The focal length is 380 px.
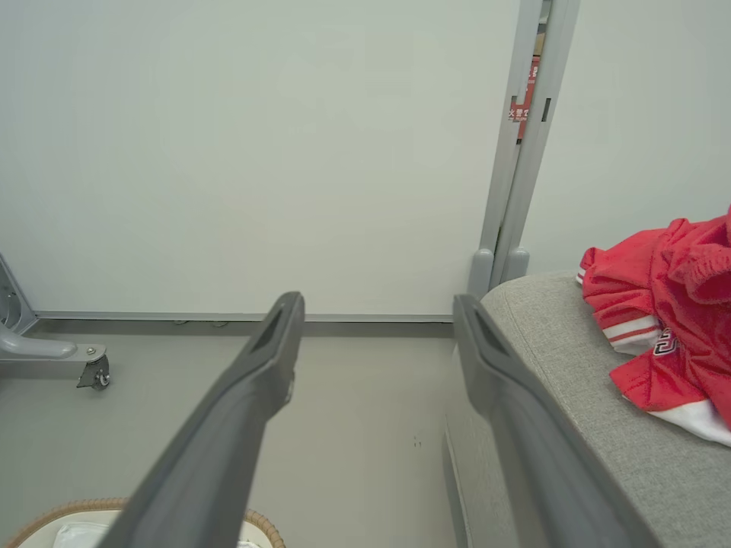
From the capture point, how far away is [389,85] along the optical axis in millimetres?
593

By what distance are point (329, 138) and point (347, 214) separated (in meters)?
0.134

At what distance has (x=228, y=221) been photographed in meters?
0.712

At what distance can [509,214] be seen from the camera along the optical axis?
2.270 ft

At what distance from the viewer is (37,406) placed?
70.1 cm

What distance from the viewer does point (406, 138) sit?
0.632m

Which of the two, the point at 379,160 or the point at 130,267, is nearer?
the point at 379,160

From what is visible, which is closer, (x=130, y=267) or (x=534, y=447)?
(x=534, y=447)

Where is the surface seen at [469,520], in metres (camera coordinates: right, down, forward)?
(0.110, 0.260, 0.370)

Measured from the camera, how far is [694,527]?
19.0 cm

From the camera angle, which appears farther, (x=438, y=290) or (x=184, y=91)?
(x=438, y=290)

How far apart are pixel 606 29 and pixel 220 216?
0.680 metres

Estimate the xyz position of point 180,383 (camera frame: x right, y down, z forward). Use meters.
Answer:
(-0.381, 0.226, 0.750)

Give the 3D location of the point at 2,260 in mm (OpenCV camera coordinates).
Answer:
(-767, -30, 765)

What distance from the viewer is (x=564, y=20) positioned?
531 mm

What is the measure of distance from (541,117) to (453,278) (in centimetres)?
32.0

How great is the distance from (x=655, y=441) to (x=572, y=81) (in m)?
0.537

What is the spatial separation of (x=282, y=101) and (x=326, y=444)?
1.879ft

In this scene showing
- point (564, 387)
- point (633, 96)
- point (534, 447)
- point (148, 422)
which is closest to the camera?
point (534, 447)

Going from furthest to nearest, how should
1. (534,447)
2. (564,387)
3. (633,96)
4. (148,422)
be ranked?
(148,422) > (633,96) > (564,387) > (534,447)

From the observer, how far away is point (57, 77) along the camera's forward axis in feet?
1.942

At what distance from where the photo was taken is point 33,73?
0.589 meters

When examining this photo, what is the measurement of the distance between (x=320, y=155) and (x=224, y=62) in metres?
0.195
